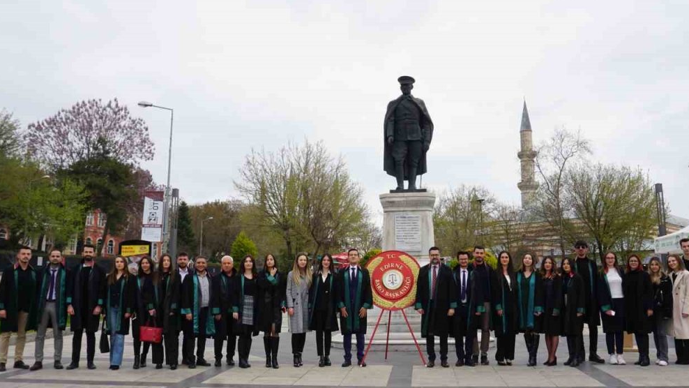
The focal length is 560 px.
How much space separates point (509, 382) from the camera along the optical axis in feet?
25.4

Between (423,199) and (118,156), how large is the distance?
45053 mm

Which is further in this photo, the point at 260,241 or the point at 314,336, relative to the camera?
the point at 260,241

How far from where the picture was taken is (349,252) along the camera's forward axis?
31.3 feet

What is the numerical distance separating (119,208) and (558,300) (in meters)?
50.9

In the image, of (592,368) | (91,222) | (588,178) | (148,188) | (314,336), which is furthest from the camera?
(91,222)

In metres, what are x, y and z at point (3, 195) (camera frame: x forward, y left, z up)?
(40.59, 23.73, -0.14)

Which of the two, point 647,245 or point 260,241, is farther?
point 260,241

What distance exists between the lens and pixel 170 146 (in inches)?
1190

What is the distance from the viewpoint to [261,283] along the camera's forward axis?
9564 mm

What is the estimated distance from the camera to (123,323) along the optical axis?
942 cm

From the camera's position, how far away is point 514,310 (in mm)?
9244

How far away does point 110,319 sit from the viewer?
9.42 m

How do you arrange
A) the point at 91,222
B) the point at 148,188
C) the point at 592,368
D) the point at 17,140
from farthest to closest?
1. the point at 91,222
2. the point at 148,188
3. the point at 17,140
4. the point at 592,368

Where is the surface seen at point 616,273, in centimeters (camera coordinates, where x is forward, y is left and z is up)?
(935, -466, -135)

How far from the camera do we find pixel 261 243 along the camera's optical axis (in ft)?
147

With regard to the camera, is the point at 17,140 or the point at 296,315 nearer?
the point at 296,315

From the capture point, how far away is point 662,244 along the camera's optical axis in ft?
49.0

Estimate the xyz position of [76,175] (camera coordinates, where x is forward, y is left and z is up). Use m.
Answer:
(49.65, 22.98, 1.57)

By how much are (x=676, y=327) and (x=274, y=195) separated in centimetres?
2921

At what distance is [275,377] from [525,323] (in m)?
4.18

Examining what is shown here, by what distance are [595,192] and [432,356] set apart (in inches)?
1111

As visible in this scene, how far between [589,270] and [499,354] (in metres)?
2.10
